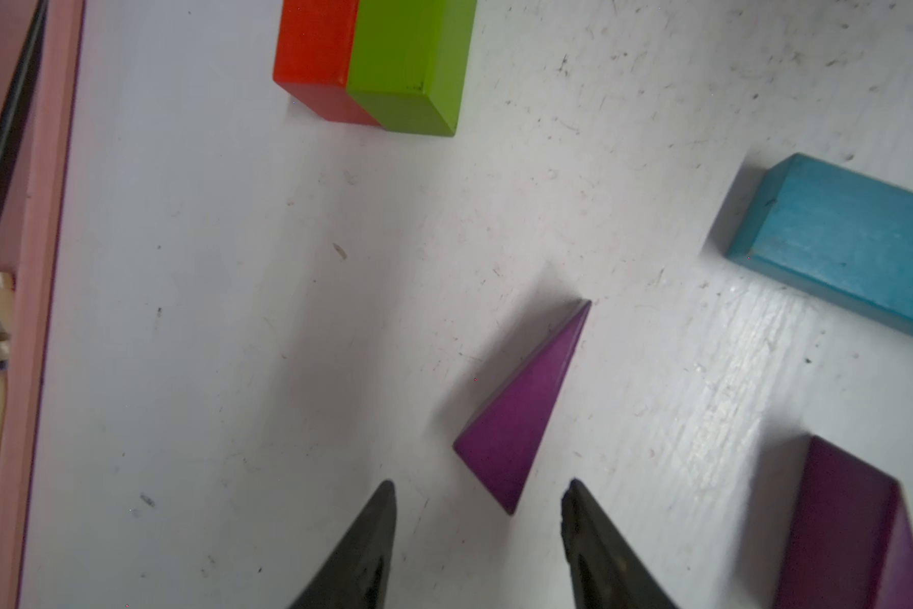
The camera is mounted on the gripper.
Q: Along the hand's up/down axis, how far is the purple wedge at (521,407) from the gripper's pointing line?
A: You need 1.6 cm up.
Q: How far left or right of the fingertips is the purple wedge at (521,407)?
A: 1.2 cm to the right to line up with the purple wedge at (521,407).
Q: Give the depth of the purple wedge at (521,407) relative to the camera.
A: Close to 10.1 cm.
